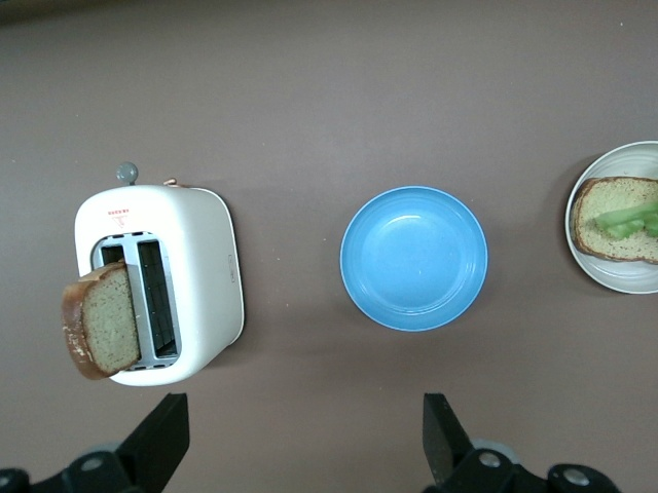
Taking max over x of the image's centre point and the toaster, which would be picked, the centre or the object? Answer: The centre.
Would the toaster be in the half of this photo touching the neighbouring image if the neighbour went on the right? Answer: No.
